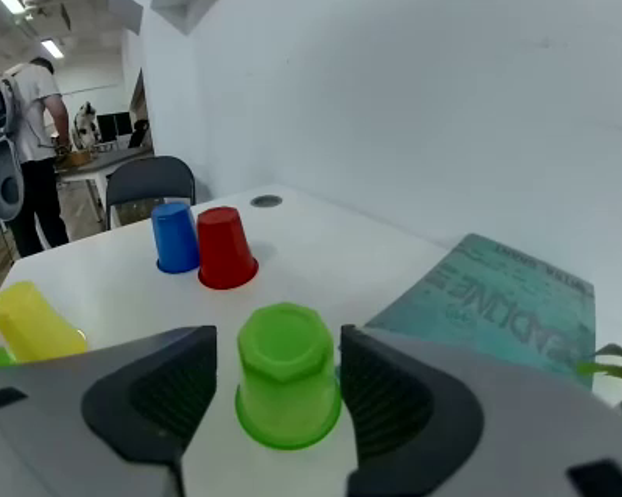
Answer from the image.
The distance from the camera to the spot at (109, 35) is 92.6 in.
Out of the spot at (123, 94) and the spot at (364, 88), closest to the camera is the spot at (364, 88).
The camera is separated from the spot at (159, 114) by 32.9 in.
